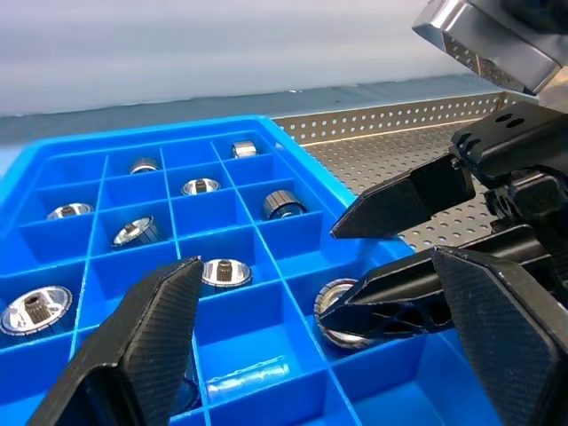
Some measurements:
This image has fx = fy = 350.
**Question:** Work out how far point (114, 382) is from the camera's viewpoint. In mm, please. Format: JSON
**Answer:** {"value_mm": 60}

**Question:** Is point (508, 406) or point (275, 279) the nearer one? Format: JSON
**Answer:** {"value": "point (508, 406)"}

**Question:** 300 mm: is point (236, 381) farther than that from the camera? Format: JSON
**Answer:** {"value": false}

